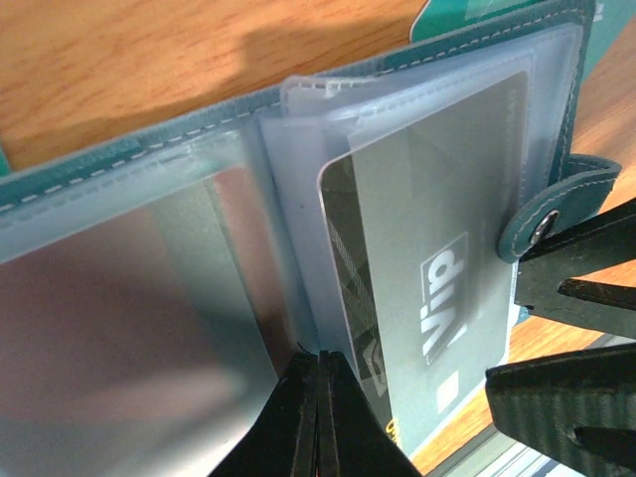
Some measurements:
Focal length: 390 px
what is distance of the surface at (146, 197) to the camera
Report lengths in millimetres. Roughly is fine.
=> Around 61 millimetres.
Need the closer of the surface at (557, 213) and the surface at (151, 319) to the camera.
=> The surface at (151, 319), by the look of it.
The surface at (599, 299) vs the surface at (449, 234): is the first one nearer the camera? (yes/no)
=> No
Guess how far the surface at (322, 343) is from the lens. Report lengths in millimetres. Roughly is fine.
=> Maybe 88 millimetres.
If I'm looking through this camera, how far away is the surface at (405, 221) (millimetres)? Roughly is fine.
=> 70 millimetres or so.
